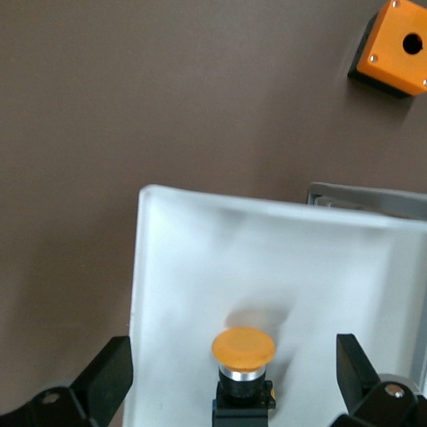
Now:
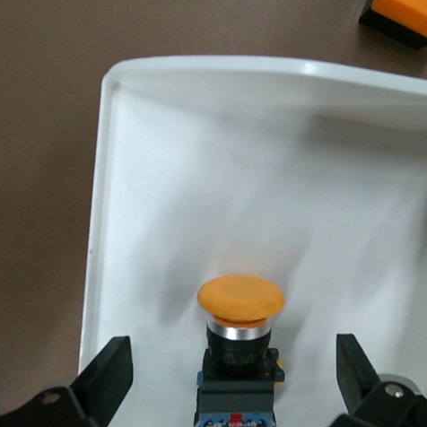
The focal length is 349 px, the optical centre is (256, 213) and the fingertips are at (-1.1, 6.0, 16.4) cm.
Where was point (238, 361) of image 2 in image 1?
[242, 395]
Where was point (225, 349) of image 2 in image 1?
[232, 386]
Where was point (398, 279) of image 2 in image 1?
[364, 325]
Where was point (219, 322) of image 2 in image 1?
[227, 368]
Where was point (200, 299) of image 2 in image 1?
[213, 351]
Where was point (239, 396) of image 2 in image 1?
[242, 419]
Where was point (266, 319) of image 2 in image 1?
[261, 366]
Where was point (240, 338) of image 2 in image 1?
[243, 379]
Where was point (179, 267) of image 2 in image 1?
[198, 322]
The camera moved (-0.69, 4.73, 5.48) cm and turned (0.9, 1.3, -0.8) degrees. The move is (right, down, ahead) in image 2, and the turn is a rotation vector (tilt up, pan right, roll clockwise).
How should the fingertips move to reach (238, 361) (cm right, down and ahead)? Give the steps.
Same point in image 1: (242, 395)
Lens distortion: small
With the camera's turn undone = (242, 395) rotated by (-0.9, -1.3, 0.8) degrees = (231, 402)
Shift in y = 402 - 361 = 41 px
Pixels from centre = 402 - 213 = 189 px
Depth = (focal length * move down - pixels from centre * move ahead) / shift = (349 * 4.73 - 189 * 5.48) / 41 = (1650.77 - 1035.72) / 41 = 615.05 / 41 = 15.0 cm
Right of the camera = (x - centre x) * depth / focal length = (238 - 256) * 15.0 / 349 = -0.8 cm
Down from the camera = (y - centre y) * depth / focal length = (361 - 213) * 15.0 / 349 = 6.4 cm
From the fingertips = (right, down, depth) - fingertips = (-0.8, 6.4, 15.0) - (-1.1, 6.0, 16.4) = (0.3, 0.4, -1.4) cm
Between the fingers? yes
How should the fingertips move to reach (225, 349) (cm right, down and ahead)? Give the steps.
Same point in image 1: (232, 386)
Lens distortion: small
With the camera's turn undone = (232, 386) rotated by (-0.9, -1.3, 0.8) degrees = (221, 393)
Shift in y = 393 - 349 = 44 px
Pixels from centre = 393 - 213 = 180 px
Depth = (focal length * move down - pixels from centre * move ahead) / shift = (349 * 4.73 - 180 * 5.48) / 44 = (1650.77 - 986.4) / 44 = 664.37 / 44 = 15.1 cm
Right of the camera = (x - centre x) * depth / focal length = (225 - 256) * 15.1 / 349 = -1.3 cm
Down from the camera = (y - centre y) * depth / focal length = (349 - 213) * 15.1 / 349 = 5.9 cm
From the fingertips = (right, down, depth) - fingertips = (-1.3, 5.9, 15.1) - (-1.1, 6.0, 16.4) = (-0.2, -0.1, -1.3) cm
Between the fingers? yes
